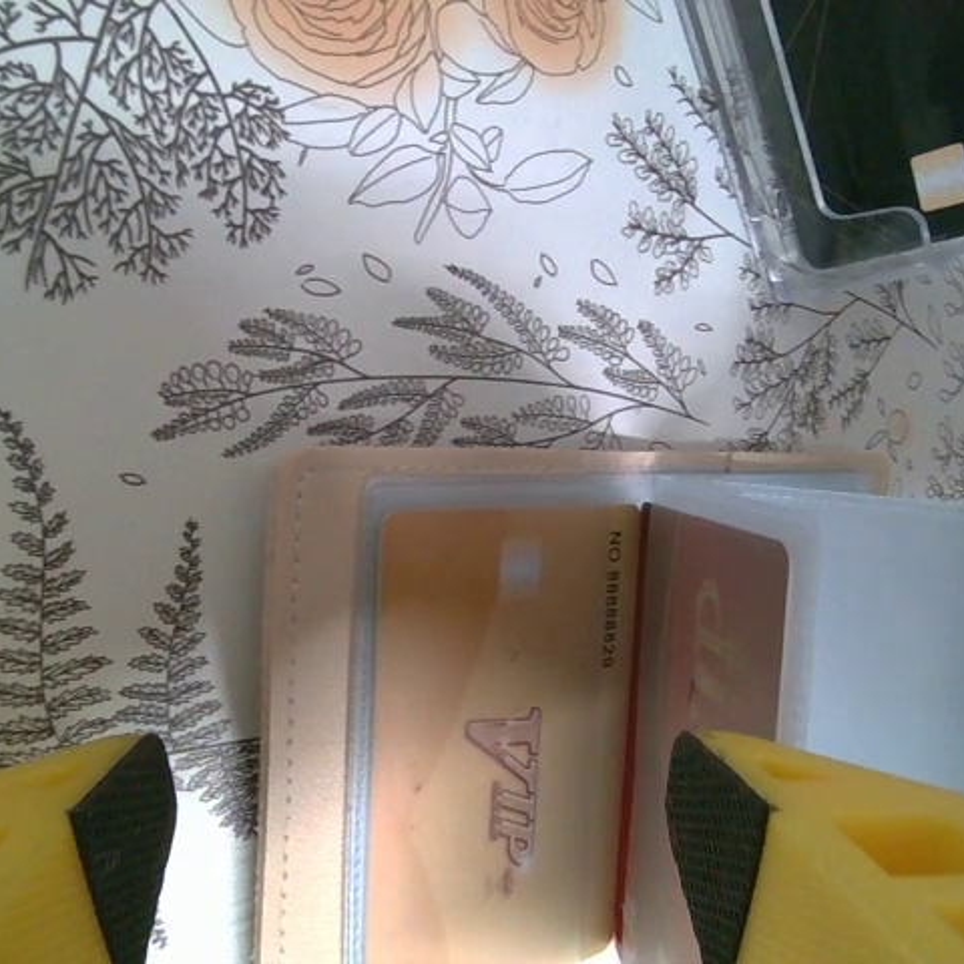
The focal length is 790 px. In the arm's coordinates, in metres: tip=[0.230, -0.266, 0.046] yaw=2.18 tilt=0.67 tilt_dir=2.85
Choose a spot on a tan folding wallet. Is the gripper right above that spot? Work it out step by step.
Tan folding wallet: at (304, 703)
Spot straight below the gripper: (324, 707)
Gap right in the picture: about -0.003 m
Gap up in the picture: about 0.001 m
Picture right, in the arm's axes = (cos(yaw), sin(yaw)) = (cos(2.18), sin(2.18)) = (-0.572, 0.820)
Picture up, in the arm's axes = (-sin(yaw), cos(yaw)) = (-0.820, -0.572)
Move = gap right * picture right + gap up * picture up = -0.003 * (-0.572, 0.820) + 0.001 * (-0.820, -0.572) = (0.001, -0.003) m
Target = tip + move = (0.230, -0.266) + (0.001, -0.003) = (0.231, -0.269) m
Distance to move = sqrt(0.001^2 + (-0.003)^2) = 0.003 m
Lined up (within 0.02 m)? 0.003 < 0.02, so yes
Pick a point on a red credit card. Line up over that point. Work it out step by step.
Red credit card: at (715, 635)
Spot straight below the gripper: (324, 707)
Gap right in the picture: about 0.053 m
Gap up in the picture: about 0.009 m
Picture right, in the arm's axes = (cos(yaw), sin(yaw)) = (cos(2.18), sin(2.18)) = (-0.572, 0.820)
Picture up, in the arm's axes = (-sin(yaw), cos(yaw)) = (-0.820, -0.572)
Move = gap right * picture right + gap up * picture up = 0.053 * (-0.572, 0.820) + 0.009 * (-0.820, -0.572) = (-0.038, 0.038) m
Target = tip + move = (0.230, -0.266) + (-0.038, 0.038) = (0.192, -0.228) m
Distance to move = sqrt((-0.038)^2 + 0.038^2) = 0.054 m
Lined up to begin with (within 0.02 m)? 0.054 >= 0.02, so no
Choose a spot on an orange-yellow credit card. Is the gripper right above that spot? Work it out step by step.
Orange-yellow credit card: at (501, 703)
Spot straight below the gripper: (324, 707)
Gap right in the picture: about 0.030 m
Gap up in the picture: about -0.004 m
Picture right, in the arm's axes = (cos(yaw), sin(yaw)) = (cos(2.18), sin(2.18)) = (-0.572, 0.820)
Picture up, in the arm's axes = (-sin(yaw), cos(yaw)) = (-0.820, -0.572)
Move = gap right * picture right + gap up * picture up = 0.030 * (-0.572, 0.820) + (-0.004) * (-0.820, -0.572) = (-0.014, 0.027) m
Target = tip + move = (0.230, -0.266) + (-0.014, 0.027) = (0.216, -0.239) m
Distance to move = sqrt((-0.014)^2 + 0.027^2) = 0.030 m
Lined up (within 0.02 m)? 0.030 >= 0.02, so no
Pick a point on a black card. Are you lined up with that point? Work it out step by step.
Black card: at (910, 111)
Spot straight below the gripper: (324, 707)
Gap right in the picture: about 0.107 m
Gap up in the picture: about 0.099 m
Picture right, in the arm's axes = (cos(yaw), sin(yaw)) = (cos(2.18), sin(2.18)) = (-0.572, 0.820)
Picture up, in the arm's axes = (-sin(yaw), cos(yaw)) = (-0.820, -0.572)
Move = gap right * picture right + gap up * picture up = 0.107 * (-0.572, 0.820) + 0.099 * (-0.820, -0.572) = (-0.142, 0.031) m
Target = tip + move = (0.230, -0.266) + (-0.142, 0.031) = (0.088, -0.235) m
Distance to move = sqrt((-0.142)^2 + 0.031^2) = 0.145 m
Lined up (within 0.02 m)? 0.145 >= 0.02, so no
